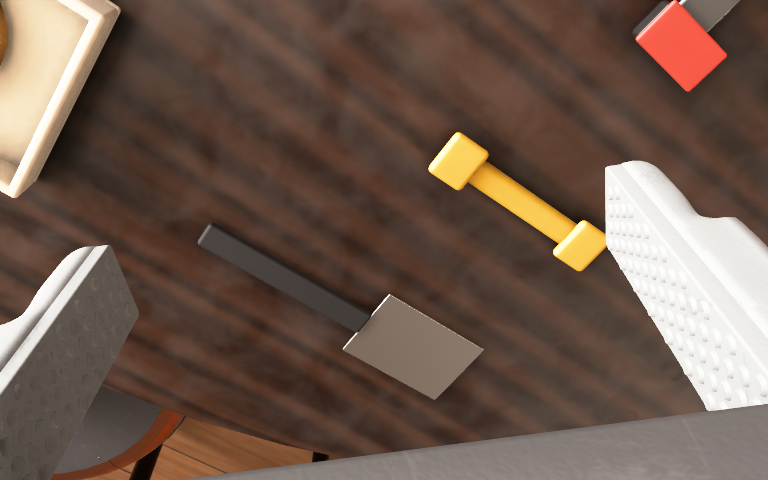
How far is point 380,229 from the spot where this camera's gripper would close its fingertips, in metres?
0.361

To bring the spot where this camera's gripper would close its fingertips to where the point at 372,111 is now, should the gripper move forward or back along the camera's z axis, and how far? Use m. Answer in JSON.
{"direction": "forward", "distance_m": 0.316}

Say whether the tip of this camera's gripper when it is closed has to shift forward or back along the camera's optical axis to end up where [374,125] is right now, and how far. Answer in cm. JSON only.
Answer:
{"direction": "forward", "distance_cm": 32.1}

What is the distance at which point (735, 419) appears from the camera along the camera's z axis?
62 millimetres

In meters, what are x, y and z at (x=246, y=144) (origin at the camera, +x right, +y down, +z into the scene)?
(-0.099, -0.069, 0.479)

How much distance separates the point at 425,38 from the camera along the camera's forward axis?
1.457ft

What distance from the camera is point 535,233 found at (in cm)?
51.7

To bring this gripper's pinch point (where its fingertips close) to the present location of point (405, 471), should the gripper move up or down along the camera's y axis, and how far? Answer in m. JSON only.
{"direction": "down", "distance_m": 0.021}

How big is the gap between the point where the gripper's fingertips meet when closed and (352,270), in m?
0.380

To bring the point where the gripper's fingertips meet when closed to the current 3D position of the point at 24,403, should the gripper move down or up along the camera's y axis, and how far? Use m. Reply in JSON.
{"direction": "down", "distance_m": 0.027}

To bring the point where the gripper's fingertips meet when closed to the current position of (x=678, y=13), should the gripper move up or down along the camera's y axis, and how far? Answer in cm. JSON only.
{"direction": "up", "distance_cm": 14.1}

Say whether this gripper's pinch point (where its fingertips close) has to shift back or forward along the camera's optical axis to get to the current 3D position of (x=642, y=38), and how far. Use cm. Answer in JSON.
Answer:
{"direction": "forward", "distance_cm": 26.7}

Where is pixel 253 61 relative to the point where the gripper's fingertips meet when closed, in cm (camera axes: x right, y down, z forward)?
(-8.2, -12.1, 29.8)

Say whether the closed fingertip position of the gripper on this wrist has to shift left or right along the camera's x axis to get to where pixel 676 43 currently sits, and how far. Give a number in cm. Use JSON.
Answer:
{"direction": "right", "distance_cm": 19.1}

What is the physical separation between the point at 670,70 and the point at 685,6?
4.2 cm

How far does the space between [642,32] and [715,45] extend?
0.158 ft

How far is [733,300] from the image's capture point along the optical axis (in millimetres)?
97

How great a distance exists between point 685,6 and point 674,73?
4.3 cm

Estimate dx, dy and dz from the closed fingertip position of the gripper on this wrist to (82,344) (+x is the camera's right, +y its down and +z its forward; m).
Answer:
(-0.054, 0.020, -0.020)

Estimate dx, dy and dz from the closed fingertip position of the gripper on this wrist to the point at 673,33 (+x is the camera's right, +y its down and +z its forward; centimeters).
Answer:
(18.7, -13.0, 26.6)
